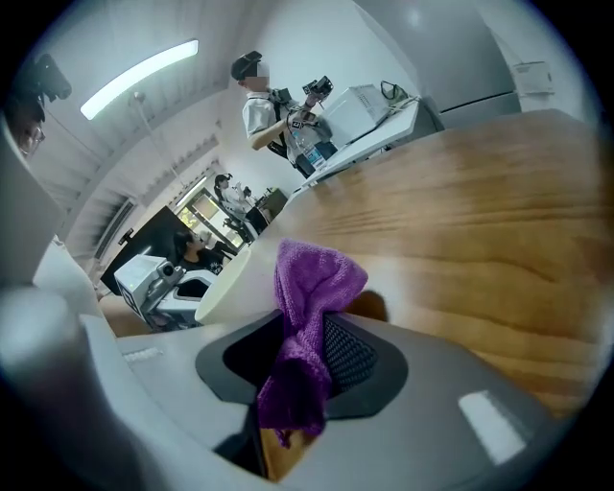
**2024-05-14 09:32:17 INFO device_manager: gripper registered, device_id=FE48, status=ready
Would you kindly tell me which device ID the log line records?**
The log line records the device ID as FE48.

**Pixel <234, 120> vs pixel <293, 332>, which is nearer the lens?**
Pixel <293, 332>.

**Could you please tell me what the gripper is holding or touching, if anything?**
A purple cloth

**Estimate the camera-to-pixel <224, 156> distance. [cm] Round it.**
363 centimetres.

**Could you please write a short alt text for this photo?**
A wide, round-edged view from a gripper's camera shows a workroom with several people and a wood-look surface.

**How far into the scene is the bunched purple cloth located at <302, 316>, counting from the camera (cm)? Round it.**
10 centimetres.

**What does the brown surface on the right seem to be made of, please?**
Wood, or a wood-look material

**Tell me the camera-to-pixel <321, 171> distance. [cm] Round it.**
69 centimetres.

